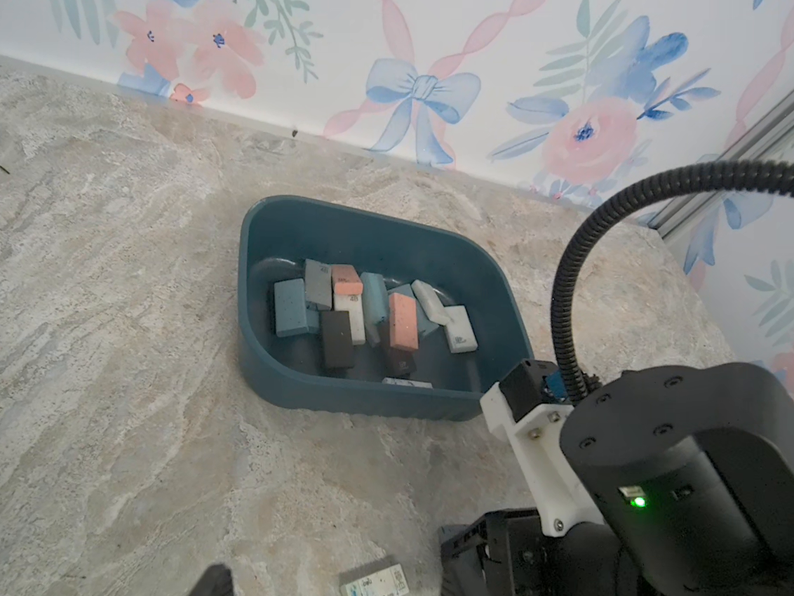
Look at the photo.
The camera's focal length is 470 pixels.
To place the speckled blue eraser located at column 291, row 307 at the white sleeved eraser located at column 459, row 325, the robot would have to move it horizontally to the right in the image.
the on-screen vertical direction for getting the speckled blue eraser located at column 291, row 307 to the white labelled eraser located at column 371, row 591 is down
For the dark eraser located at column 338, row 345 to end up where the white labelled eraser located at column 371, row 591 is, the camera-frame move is 2.1 cm right, 14.0 cm down and 8.2 cm back.
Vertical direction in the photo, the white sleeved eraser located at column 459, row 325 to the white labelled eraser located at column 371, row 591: down.
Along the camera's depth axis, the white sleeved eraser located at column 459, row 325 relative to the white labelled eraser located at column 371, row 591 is farther.
